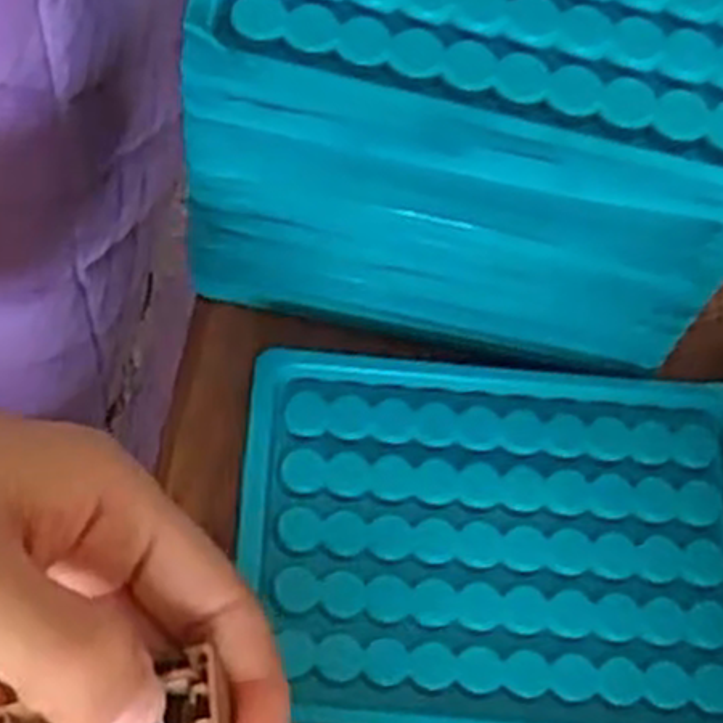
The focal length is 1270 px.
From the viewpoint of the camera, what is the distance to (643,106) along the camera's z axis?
0.888ft

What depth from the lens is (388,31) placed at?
271mm

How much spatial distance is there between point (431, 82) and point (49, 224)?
0.414 feet

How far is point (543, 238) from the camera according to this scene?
30.0 centimetres

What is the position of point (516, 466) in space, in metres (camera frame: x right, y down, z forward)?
(0.040, 0.027, 0.339)

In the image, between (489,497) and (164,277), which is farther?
(164,277)

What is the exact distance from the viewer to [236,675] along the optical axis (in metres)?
0.24

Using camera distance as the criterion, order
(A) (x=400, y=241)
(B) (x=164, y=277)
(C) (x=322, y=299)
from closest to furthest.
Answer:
1. (A) (x=400, y=241)
2. (C) (x=322, y=299)
3. (B) (x=164, y=277)

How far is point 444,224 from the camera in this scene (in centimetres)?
30.3

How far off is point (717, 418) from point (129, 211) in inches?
7.77

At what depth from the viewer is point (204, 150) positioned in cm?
29.3

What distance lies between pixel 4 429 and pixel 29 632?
0.04m

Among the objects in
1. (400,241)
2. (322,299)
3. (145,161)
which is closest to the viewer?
(400,241)

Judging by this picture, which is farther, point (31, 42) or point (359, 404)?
point (359, 404)

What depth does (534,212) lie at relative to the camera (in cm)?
28.9

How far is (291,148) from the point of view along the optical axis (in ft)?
0.93

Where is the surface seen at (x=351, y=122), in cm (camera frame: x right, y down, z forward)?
(-0.2, -5.2, 27.3)

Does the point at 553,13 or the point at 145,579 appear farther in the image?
the point at 553,13

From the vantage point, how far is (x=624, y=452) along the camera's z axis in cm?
34.4

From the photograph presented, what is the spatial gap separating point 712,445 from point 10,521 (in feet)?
0.64

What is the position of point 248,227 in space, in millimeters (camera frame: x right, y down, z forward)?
(-29, -34, 323)

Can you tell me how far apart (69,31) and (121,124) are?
0.237 ft

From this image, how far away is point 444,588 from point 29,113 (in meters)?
0.16
